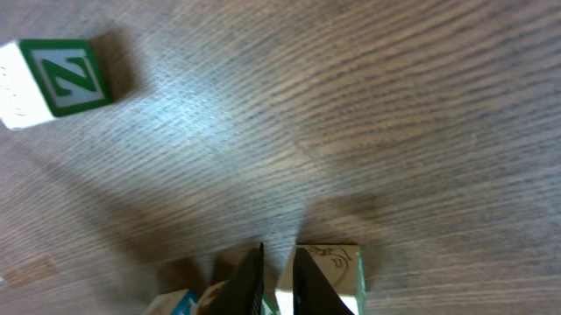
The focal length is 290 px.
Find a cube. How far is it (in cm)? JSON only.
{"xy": [53, 87], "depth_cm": 11.1}
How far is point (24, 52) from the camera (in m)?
0.10
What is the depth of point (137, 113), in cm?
13.4
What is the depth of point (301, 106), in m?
0.11
